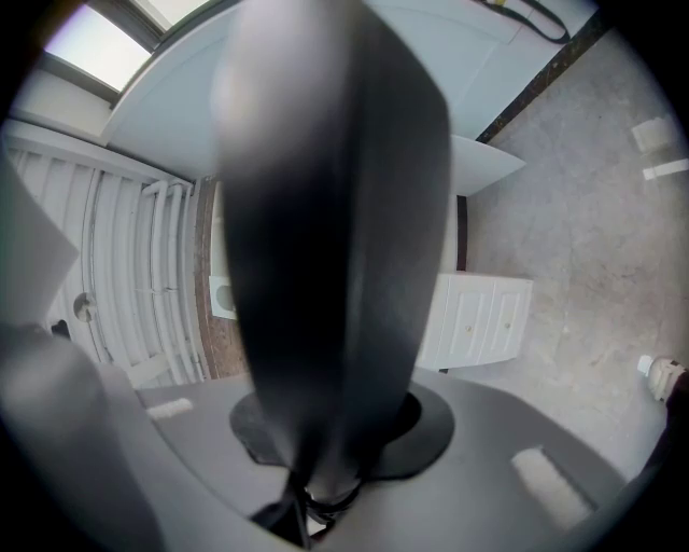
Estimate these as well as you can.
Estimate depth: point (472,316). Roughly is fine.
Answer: 0.53 m
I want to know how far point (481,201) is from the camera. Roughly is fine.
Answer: 0.88 m
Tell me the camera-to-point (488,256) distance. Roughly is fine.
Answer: 0.84 m
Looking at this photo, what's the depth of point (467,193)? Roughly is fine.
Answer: 0.97 m
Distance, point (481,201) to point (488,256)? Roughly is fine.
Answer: 0.40 m
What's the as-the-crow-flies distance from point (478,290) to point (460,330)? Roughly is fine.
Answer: 0.17 m
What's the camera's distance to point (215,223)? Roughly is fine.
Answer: 0.97 m
